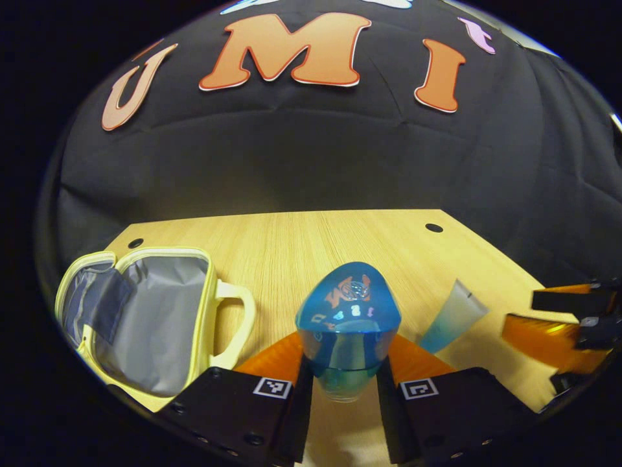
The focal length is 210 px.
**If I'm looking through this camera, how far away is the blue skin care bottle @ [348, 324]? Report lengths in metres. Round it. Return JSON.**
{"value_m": 0.07}

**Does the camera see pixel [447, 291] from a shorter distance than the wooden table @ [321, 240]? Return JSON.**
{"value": true}

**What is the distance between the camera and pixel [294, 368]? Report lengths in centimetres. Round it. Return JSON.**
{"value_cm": 8}

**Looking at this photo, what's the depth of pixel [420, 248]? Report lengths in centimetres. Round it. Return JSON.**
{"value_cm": 45}

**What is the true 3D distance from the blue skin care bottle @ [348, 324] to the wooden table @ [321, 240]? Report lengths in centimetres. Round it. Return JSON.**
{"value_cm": 42}

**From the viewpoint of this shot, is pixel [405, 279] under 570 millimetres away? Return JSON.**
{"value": true}

